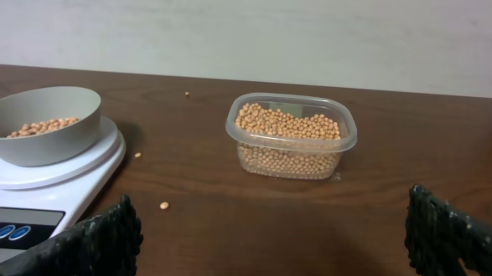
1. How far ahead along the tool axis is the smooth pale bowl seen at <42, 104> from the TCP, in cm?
The smooth pale bowl seen at <42, 104> is 24.4 cm ahead.
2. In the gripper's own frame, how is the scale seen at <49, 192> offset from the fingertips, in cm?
In the end effector's own frame, reaching the scale seen at <49, 192> takes a move of 22.5 cm to the left, 10.9 cm down and 15.0 cm forward.
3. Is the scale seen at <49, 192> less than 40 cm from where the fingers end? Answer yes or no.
Yes
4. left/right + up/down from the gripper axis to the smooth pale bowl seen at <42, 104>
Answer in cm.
Aligning the claw with the smooth pale bowl seen at <42, 104> in the tool frame takes 28.3 cm to the left and 4.7 cm down.
